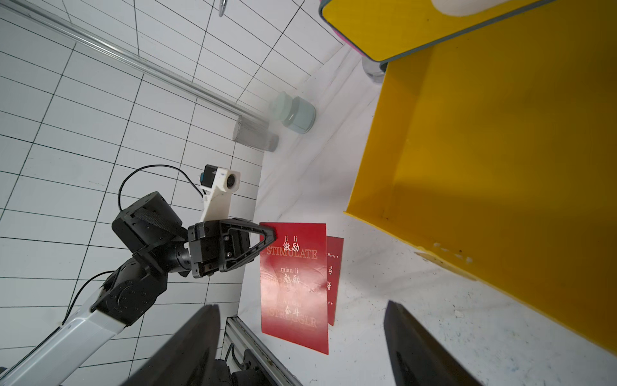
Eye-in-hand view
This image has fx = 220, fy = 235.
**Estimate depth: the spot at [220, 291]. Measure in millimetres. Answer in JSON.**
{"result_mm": 776}

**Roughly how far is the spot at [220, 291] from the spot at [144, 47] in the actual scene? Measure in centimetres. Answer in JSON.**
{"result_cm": 77.9}

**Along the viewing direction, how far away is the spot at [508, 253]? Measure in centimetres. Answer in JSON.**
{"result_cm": 16.1}

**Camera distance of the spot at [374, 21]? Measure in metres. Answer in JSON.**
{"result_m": 0.159}

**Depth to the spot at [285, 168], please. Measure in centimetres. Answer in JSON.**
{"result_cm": 66.9}

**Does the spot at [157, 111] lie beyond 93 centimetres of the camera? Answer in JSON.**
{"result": false}

